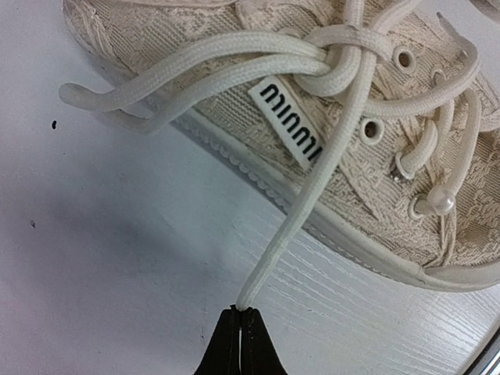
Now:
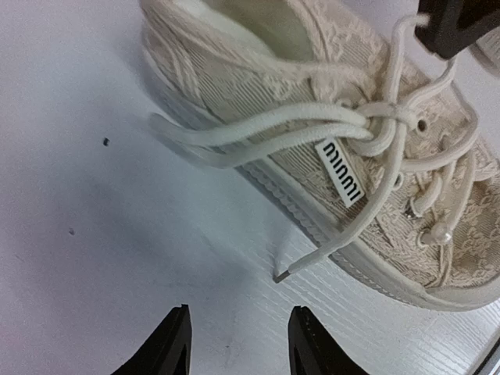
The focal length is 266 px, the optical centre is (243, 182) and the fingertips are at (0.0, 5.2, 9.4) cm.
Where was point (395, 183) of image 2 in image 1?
[373, 135]
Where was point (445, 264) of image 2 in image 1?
[448, 238]
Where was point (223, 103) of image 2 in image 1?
[135, 55]
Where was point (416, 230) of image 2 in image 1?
[408, 196]
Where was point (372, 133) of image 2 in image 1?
[328, 66]
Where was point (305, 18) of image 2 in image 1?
out of view
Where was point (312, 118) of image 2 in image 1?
[233, 52]
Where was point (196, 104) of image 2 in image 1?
[114, 64]
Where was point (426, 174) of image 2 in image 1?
[415, 122]
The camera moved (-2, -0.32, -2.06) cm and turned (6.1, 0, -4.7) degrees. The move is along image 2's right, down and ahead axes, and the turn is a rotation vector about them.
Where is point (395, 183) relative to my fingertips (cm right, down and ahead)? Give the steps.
In image 1: (373, 135)
Lens distortion: too large to triangulate
Estimated depth ≈ 8.8 cm
Right of the camera ≈ 5.6 cm
Down from the camera ≈ 0.1 cm
Offset = (right, down, depth) - fingertips = (5.6, 0.1, 8.8) - (0.0, 5.2, 9.4) = (5.6, -5.1, -0.6) cm
Between the fingers? no
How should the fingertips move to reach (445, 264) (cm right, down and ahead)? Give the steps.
In image 1: (448, 238)
Lens distortion: too large to triangulate
Estimated depth ≈ 8.9 cm
Right of the camera ≈ 8.8 cm
Down from the camera ≈ 3.6 cm
Offset = (right, down, depth) - fingertips = (8.8, 3.6, 8.9) - (0.0, 5.2, 9.4) = (8.8, -1.6, -0.5) cm
Between the fingers? no
